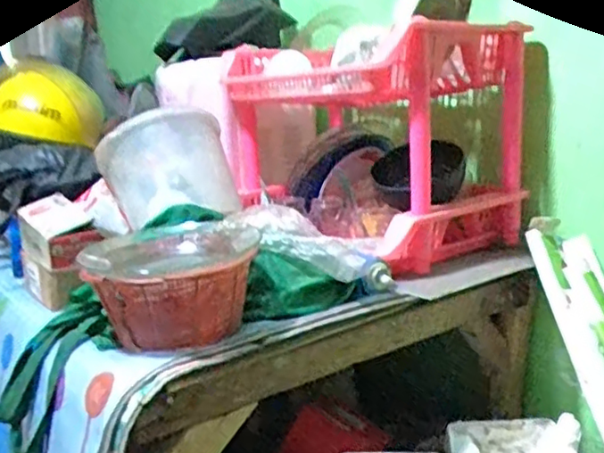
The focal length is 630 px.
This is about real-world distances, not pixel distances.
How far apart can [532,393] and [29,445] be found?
81.1 cm

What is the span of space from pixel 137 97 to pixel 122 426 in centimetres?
81.8

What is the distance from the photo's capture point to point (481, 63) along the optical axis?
3.237 ft

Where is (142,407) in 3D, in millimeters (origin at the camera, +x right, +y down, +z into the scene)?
(-158, 179, 626)

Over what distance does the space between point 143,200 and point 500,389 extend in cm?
67.7

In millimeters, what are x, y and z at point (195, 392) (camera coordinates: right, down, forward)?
(-111, 174, 661)

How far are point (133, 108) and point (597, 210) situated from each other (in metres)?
0.887

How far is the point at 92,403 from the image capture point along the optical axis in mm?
661

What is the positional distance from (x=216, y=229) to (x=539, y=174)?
534 millimetres

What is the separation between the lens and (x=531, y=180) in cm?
101.3

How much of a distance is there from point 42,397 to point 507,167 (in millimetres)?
744

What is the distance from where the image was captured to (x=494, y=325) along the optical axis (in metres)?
1.000

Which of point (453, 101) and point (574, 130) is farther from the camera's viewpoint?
point (453, 101)

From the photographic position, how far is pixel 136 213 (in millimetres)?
999

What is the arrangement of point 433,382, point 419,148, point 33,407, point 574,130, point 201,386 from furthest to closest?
point 433,382 > point 574,130 > point 419,148 > point 33,407 > point 201,386

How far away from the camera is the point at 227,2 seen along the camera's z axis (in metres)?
1.204

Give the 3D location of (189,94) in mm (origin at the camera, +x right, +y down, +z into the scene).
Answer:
(-210, -246, 1184)

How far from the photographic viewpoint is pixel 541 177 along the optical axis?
39.82 inches

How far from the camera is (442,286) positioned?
2.909 feet

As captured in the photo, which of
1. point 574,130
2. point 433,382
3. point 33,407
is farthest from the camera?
point 433,382

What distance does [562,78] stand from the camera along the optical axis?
97.8cm

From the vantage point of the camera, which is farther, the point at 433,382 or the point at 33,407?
the point at 433,382

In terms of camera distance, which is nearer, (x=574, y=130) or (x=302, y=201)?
(x=574, y=130)
